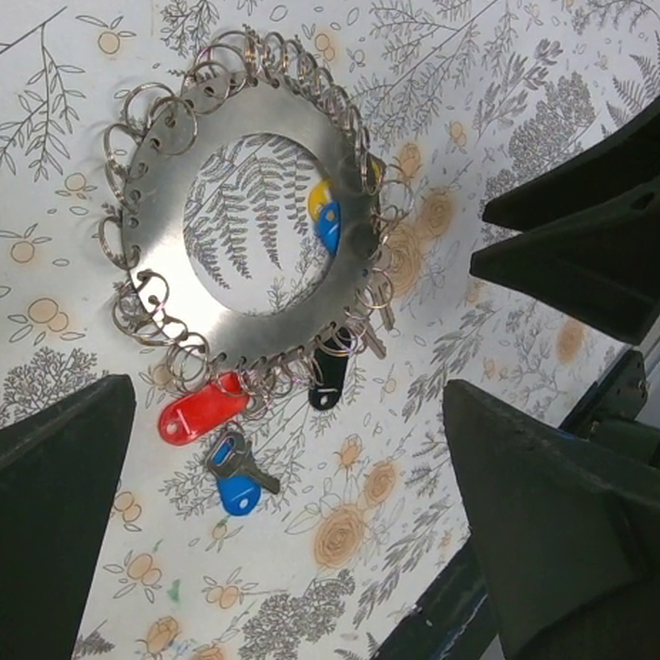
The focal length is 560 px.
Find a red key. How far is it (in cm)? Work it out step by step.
Pixel: (193, 416)
Endpoints: (160, 434), (242, 389)
Size in the image = sqrt((242 - 160)**2 + (434 - 389)**2) = 94 px
Actual size ~ 4.5 cm
Depth = focal length * actual size / size in the image = 560 * 4.5 / 94 = 26.8 cm
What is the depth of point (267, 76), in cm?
25.7
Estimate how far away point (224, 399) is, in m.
0.273
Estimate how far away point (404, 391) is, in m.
0.353
